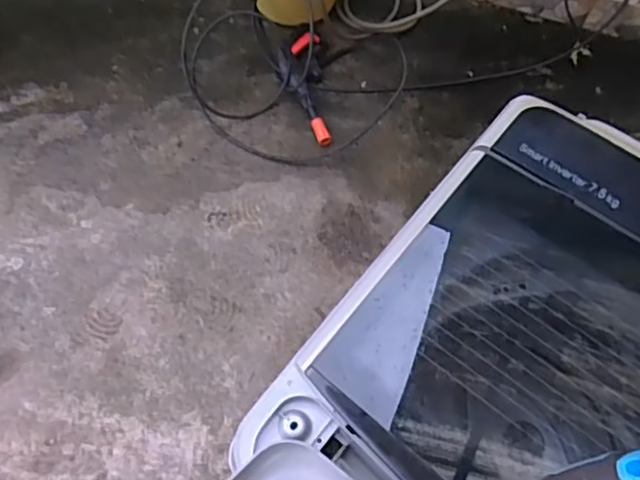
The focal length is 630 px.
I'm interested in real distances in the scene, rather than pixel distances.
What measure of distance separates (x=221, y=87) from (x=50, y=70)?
49.6 centimetres

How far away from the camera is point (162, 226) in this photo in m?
1.57

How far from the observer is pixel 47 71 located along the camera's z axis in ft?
5.87

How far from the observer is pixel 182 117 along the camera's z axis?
1.71 m

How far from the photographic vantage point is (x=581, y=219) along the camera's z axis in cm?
63.0

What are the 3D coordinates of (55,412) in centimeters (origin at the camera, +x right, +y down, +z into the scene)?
(-57.9, 37.7, 137.6)

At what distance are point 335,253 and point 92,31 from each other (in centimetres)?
100.5

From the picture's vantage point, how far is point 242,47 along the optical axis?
179.5 centimetres

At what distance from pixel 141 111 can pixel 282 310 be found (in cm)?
69.5

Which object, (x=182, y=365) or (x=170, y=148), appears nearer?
(x=182, y=365)

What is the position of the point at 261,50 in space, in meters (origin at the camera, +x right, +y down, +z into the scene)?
(-0.167, -0.538, 1.787)

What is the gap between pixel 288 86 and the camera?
5.680 feet

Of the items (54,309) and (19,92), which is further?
(19,92)

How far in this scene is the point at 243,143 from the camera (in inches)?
65.83

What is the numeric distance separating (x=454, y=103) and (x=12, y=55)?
1271 millimetres

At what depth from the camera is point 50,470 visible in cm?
132.1

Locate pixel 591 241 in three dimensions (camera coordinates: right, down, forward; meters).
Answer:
(0.268, 0.001, 0.621)

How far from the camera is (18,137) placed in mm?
1683

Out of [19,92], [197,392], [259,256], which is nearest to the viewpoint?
[197,392]

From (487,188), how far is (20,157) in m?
1.41

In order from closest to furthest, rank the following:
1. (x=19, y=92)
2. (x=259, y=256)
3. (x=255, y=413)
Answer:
(x=255, y=413), (x=259, y=256), (x=19, y=92)

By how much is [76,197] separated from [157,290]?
1.133ft

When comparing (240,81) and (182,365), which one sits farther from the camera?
(240,81)
